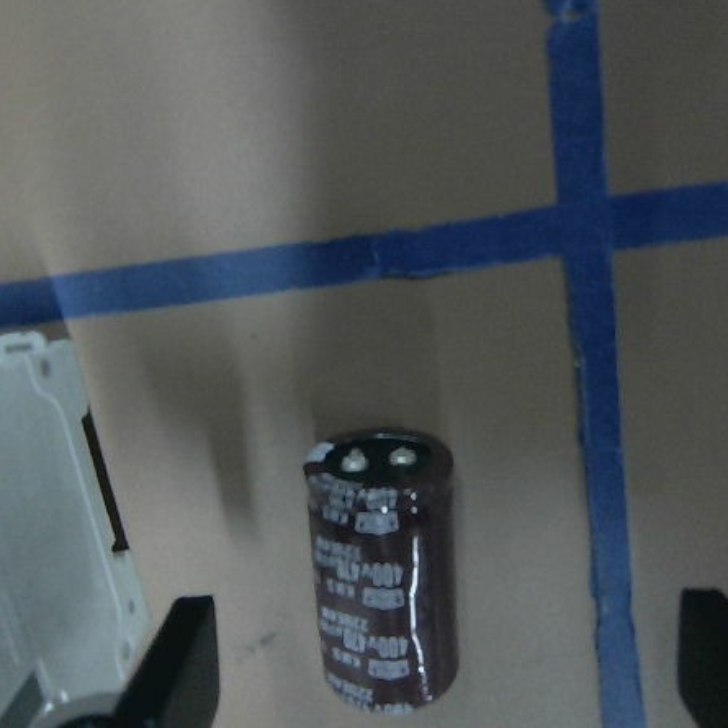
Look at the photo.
From the camera's view, is the claim 'the white breaker at [2, 614] is not right of the capacitor at [380, 483]' mistaken?
A: no
B: yes
Answer: A
If you push the white breaker at [2, 614] sideways from its right side, as seen from the camera, does it move toward the gripper or away from the gripper?
A: away from the gripper
B: toward the gripper
Answer: A
